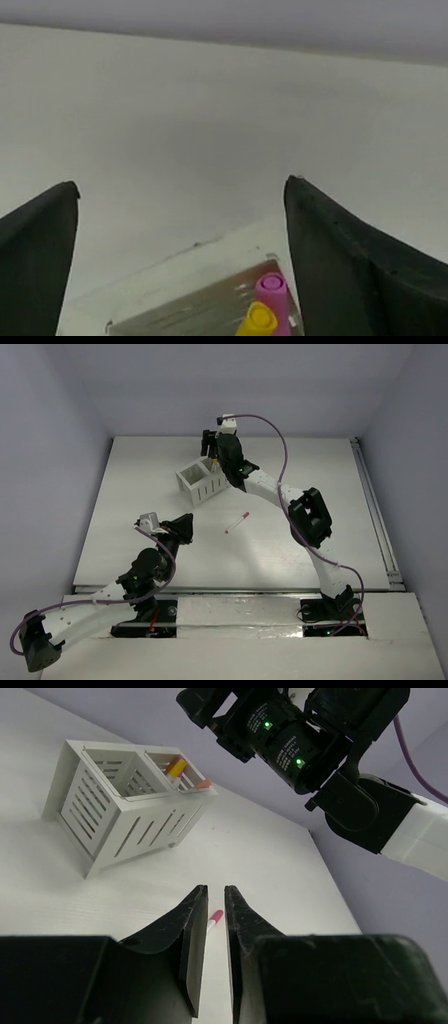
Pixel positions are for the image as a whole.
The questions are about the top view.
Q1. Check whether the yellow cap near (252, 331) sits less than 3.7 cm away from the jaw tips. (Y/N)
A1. N

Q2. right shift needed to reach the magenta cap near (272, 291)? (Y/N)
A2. Y

